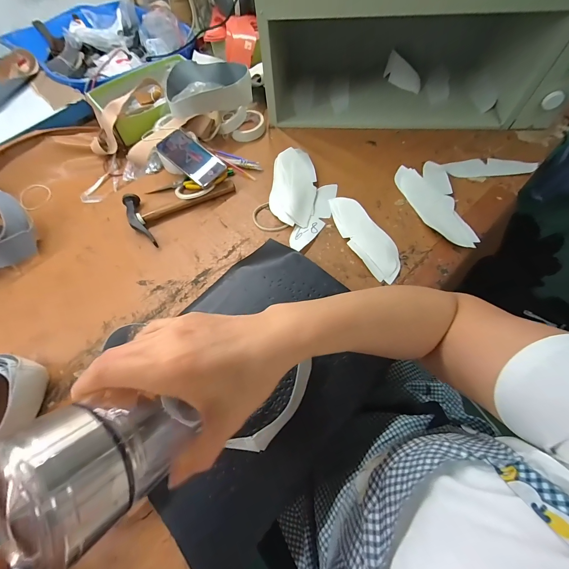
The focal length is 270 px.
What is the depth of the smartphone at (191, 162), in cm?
60.3
